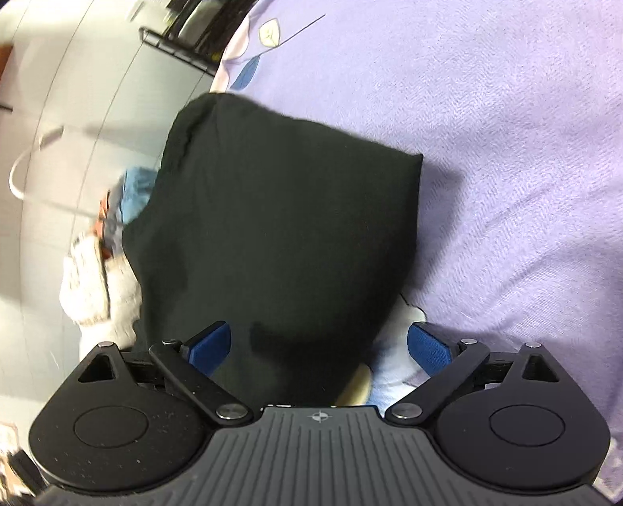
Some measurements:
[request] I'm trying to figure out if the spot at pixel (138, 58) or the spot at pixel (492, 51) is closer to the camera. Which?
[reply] The spot at pixel (492, 51).
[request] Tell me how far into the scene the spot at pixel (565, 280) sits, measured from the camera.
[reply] 8.0 cm.
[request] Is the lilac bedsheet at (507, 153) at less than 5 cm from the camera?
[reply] No.
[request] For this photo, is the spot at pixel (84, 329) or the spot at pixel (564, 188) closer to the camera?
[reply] The spot at pixel (564, 188).
